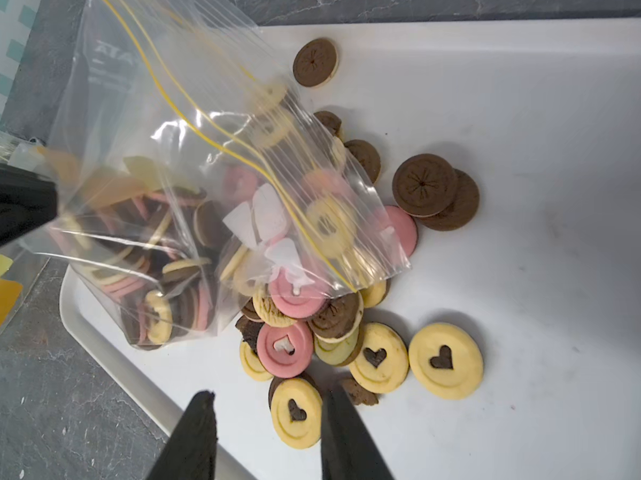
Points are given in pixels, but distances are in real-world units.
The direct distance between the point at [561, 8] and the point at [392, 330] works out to 17.2cm.
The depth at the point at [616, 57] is 17.9cm.
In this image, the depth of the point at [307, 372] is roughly 20.8cm.
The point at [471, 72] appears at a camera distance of 20.3cm.
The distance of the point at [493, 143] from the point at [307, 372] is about 14.9cm.
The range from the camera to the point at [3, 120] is 46.0cm.
